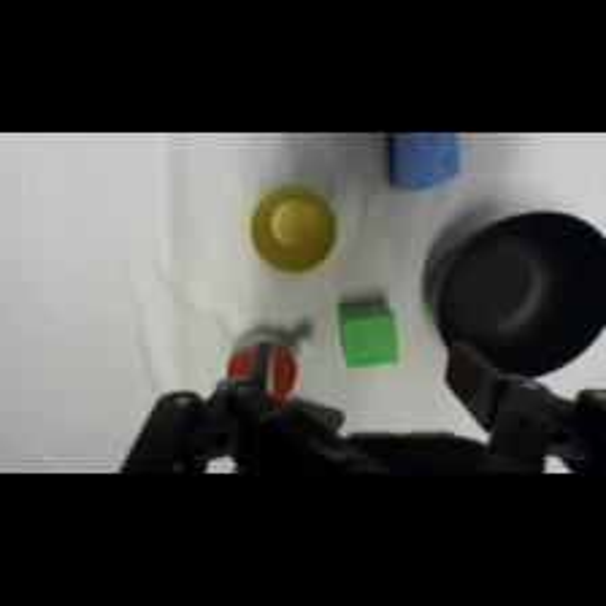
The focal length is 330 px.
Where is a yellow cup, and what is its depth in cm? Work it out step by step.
Location: (293, 225)
Edge pixels: (252, 229), (336, 229)
Size in the image = 336 - 252 = 84 px
True size: about 9.1 cm
Depth = focal length * true size / size in the image = 330 * 9.1 / 84 = 35.8 cm
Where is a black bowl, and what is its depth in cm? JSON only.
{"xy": [526, 293], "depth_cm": 37.8}
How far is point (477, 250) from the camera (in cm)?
36.7
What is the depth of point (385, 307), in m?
0.37
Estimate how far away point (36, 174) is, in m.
0.36
